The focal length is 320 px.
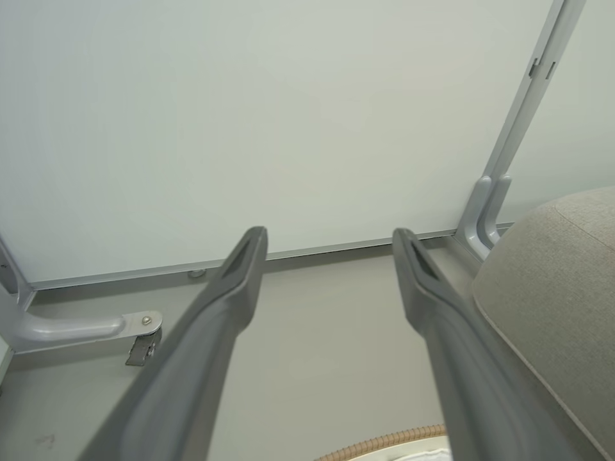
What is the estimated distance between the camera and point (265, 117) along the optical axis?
1.617 feet

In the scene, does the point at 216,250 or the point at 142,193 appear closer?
the point at 142,193

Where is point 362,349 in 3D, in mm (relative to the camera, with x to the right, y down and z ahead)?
(106, 224, 593)

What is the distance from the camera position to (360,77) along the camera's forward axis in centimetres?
49.6

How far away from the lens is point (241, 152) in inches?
20.35

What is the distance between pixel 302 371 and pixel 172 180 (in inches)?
15.40

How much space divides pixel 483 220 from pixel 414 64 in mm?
471

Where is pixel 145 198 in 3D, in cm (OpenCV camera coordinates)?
(-26.3, -5.4, 51.8)

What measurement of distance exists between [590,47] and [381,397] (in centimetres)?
80.2

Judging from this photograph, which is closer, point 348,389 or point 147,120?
point 147,120

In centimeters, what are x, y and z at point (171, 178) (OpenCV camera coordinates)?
(-21.8, -8.5, 51.0)

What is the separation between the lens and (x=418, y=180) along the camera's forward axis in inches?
26.11

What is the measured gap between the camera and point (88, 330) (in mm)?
486

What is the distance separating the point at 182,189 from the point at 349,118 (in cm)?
30.7

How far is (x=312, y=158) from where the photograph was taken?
22.09 inches

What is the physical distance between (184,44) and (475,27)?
1.527 ft

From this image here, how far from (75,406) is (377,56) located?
717 millimetres

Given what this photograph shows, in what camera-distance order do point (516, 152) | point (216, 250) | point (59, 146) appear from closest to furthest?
1. point (59, 146)
2. point (216, 250)
3. point (516, 152)

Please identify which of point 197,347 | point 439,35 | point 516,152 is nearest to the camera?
point 197,347

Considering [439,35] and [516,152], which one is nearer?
[439,35]

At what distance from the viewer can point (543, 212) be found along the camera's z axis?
0.46m

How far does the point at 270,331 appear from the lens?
24.07 inches

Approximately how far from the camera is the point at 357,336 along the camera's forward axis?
2.016 feet
